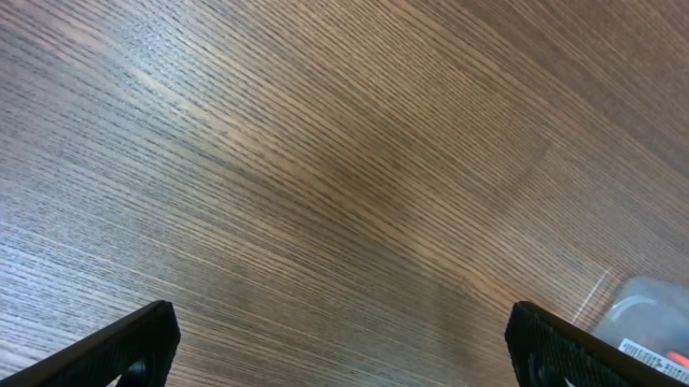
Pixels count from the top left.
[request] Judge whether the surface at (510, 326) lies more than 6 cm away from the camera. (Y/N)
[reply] Y.
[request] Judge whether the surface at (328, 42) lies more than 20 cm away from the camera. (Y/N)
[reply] N.
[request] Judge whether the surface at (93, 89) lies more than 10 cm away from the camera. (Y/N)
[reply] Y.
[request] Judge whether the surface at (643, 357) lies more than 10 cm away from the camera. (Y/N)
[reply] Y.
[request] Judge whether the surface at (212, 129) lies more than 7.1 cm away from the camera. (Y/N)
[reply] Y.
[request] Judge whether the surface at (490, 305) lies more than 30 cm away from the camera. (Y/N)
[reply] N.
